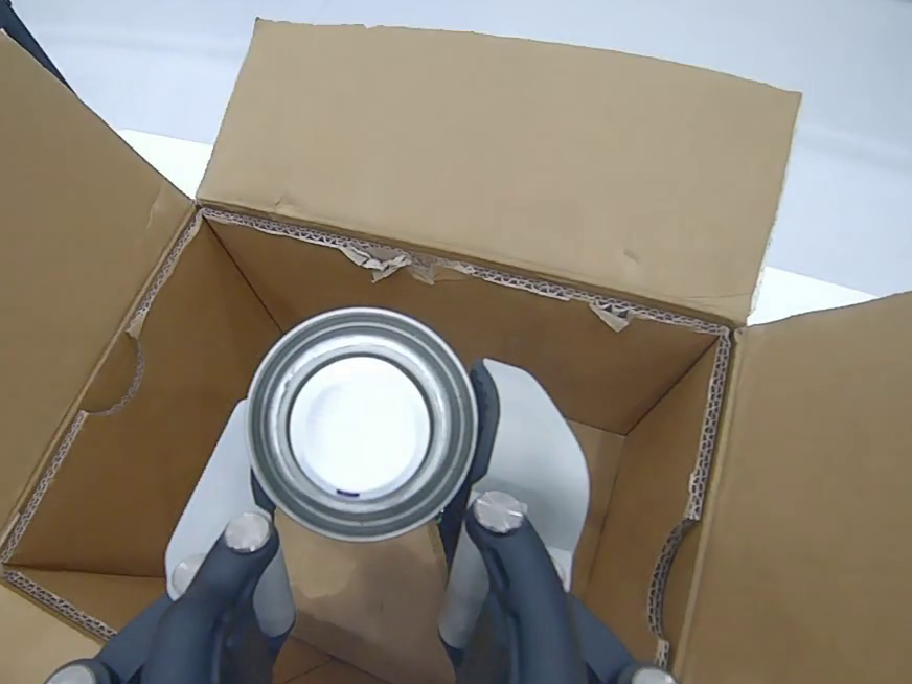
To get to the cardboard box seen at (13, 357), which way along the depth axis does the metal can seen at (362, 406) move, closer to the camera or farther from it?
Farther
Does the width of the metal can seen at (362, 406) fall short of 20 millimetres?
No
Horizontally in the photo, is the path from the cardboard box seen at (13, 357) to the metal can seen at (362, 406) to the right or to the left?
Right
